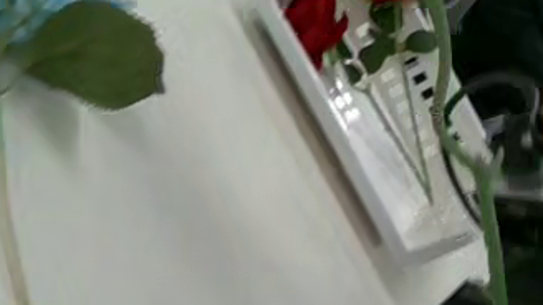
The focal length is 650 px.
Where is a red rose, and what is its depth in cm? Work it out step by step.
Position in the image: (312, 19)
Endpoints: (298, 38), (335, 13)
Size in the image = √((335 − 298)² + (38 − 13)²) = 45 px
Physical size ≈ 5.1 cm
Depth = focal length × physical size ÷ size in the image = 650 × 5.1 ÷ 45 = 73.7 cm
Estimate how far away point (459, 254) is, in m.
0.96
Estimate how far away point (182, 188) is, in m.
0.53
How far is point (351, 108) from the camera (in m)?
0.85
